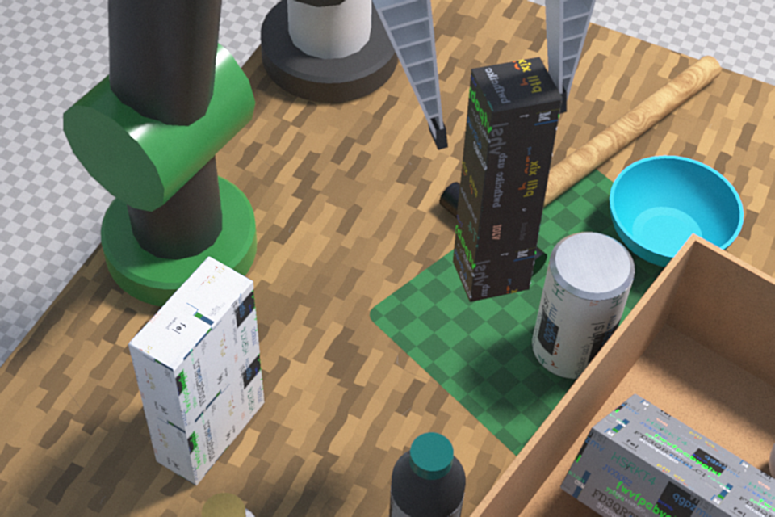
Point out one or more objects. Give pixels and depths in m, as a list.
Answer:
- bowl [673, 207]: 1.183 m
- can [581, 301]: 0.983 m

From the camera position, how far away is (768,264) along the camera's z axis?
1.153 m

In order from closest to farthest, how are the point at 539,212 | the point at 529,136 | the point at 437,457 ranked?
1. the point at 529,136
2. the point at 539,212
3. the point at 437,457

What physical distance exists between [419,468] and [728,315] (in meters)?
0.324

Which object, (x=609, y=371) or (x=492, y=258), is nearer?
(x=492, y=258)

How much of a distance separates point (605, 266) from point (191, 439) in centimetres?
34.1

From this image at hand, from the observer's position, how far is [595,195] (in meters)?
1.195

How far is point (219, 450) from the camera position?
1.012 meters

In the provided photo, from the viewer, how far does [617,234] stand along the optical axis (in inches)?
46.00

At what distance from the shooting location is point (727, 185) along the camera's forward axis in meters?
1.148

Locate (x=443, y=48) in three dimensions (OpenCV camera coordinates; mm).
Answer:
(57, -214, 1308)

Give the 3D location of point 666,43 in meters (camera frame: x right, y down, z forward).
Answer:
(0.478, -0.369, 2.199)

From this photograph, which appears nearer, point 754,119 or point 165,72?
point 165,72

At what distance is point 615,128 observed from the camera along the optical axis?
1213 mm

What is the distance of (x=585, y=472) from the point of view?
931 mm

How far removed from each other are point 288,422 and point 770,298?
1.296 feet

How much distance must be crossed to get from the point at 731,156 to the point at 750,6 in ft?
3.714

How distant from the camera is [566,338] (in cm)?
102.6
